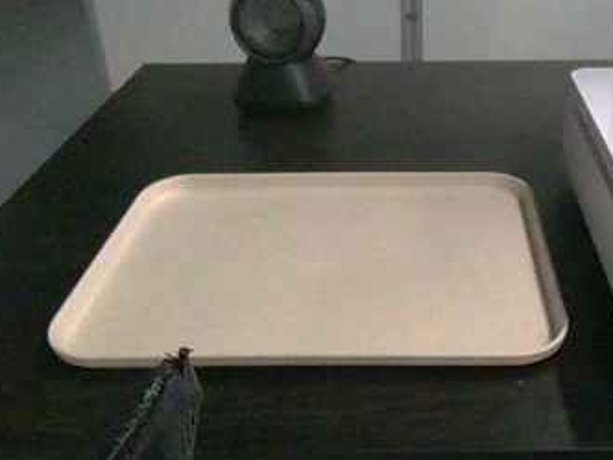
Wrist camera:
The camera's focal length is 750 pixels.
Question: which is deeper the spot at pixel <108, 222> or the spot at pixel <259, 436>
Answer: the spot at pixel <108, 222>

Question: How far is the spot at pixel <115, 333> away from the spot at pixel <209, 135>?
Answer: approx. 12 in

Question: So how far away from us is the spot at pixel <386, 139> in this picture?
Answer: approx. 27 in

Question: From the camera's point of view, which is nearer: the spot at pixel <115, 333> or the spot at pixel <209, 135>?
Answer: the spot at pixel <115, 333>

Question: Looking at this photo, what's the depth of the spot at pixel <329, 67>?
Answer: approx. 31 in

